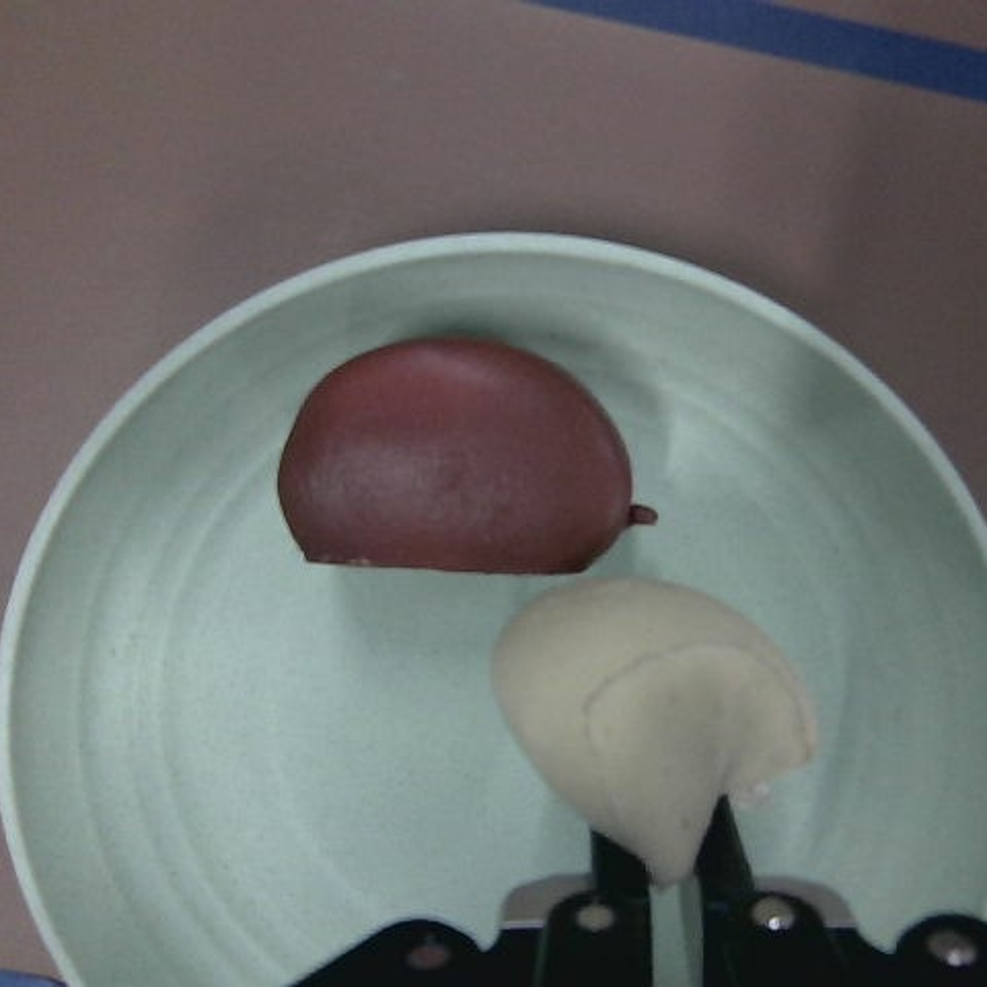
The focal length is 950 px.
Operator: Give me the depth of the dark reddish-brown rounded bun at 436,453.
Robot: 16.2cm
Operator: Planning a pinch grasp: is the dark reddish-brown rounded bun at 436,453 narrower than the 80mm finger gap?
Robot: Yep
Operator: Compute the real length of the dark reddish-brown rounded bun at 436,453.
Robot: 6.0cm
